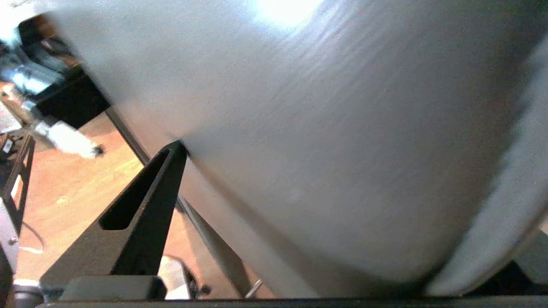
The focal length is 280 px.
the spot at pixel (177, 272)/the spot at pixel (180, 229) farther from lens	the spot at pixel (180, 229)
estimated depth of the spot at pixel (177, 232)	96.3 cm
3D distance between the spot at pixel (177, 272) and the spot at pixel (180, 229)	16.4 cm
